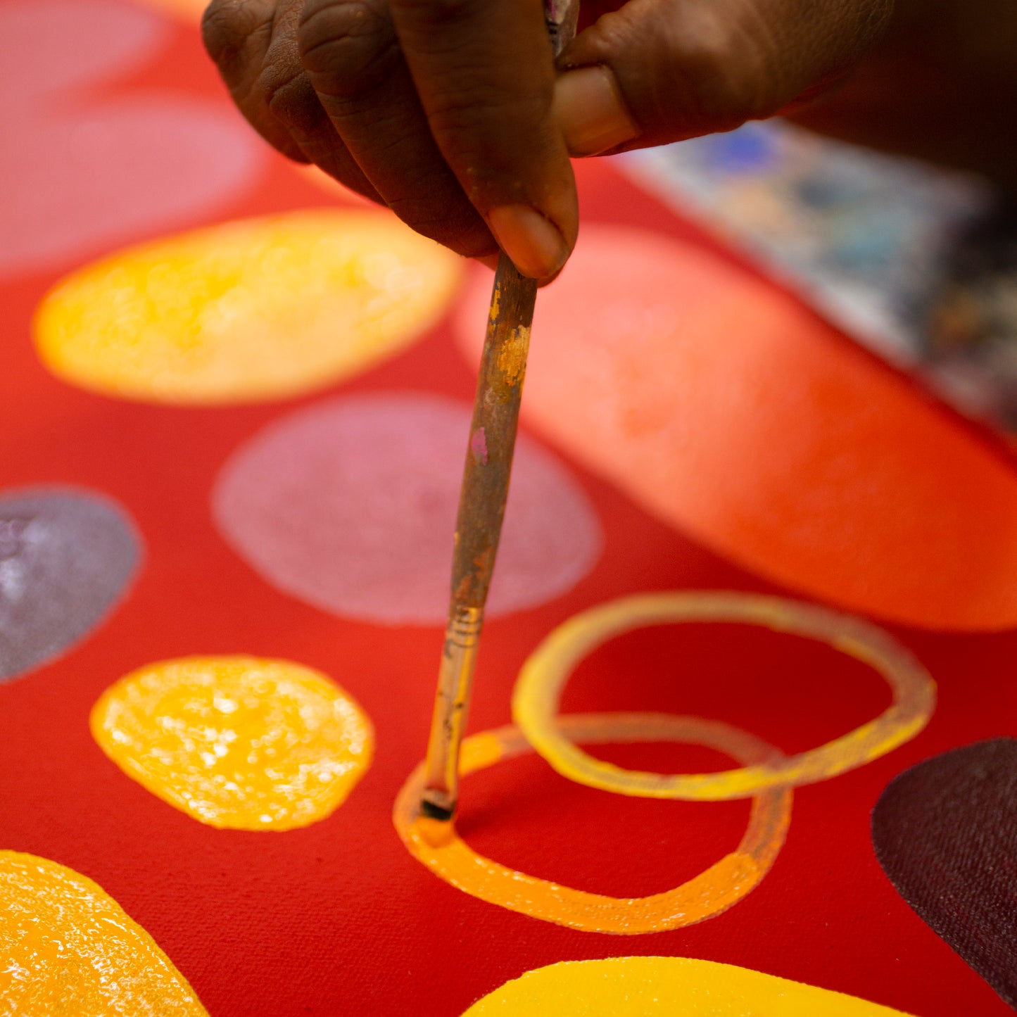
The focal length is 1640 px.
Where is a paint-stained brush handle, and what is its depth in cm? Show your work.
Position in the image: (478, 523)
Endpoints: (438, 816), (514, 267)
Apparent span = sqrt((514 - 438)**2 + (816 - 267)**2) = 554 px
Actual span ~ 9.8 cm
Distance = focal length * actual span / apparent span = 1640 * 9.8 / 554 = 29.0 cm
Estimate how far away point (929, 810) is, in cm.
32.0
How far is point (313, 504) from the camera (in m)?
0.388
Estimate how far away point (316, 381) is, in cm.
42.8
